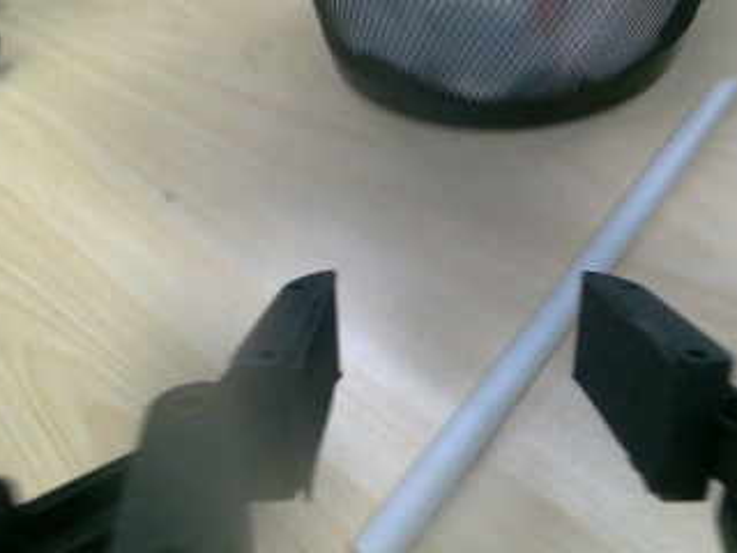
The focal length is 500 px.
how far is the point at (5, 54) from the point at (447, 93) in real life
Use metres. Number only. 0.304
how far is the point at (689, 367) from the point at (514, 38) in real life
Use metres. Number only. 0.167
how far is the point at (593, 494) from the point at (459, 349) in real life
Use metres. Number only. 0.059
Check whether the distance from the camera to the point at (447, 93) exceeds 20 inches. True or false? false
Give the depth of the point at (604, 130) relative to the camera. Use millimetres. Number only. 210
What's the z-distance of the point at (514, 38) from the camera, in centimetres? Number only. 19.2
